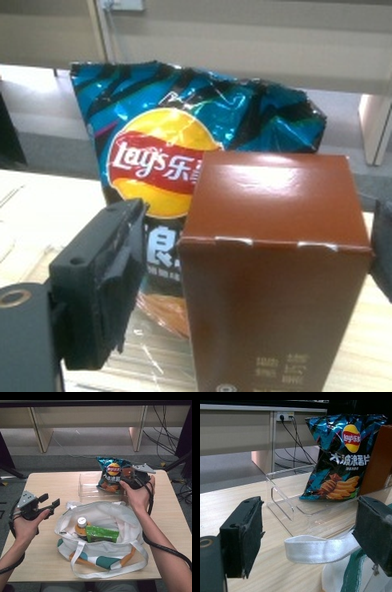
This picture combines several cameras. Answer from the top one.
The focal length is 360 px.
Depth to the chip bag at column 185, row 147, please.
Answer: 181 mm.
How far does the camera sit from the surface at column 329, row 324?
Answer: 110 mm.
Does the surface at column 74, row 115 appear closer to the camera than the surface at column 96, row 111 in this picture? Answer yes or no.
Answer: No.
I need to know: is the surface at column 180, row 288 over 500 mm from the camera? Answer yes or no.
Answer: No.
Along the viewing direction, how far away is the surface at column 154, row 113?
Answer: 185 mm.
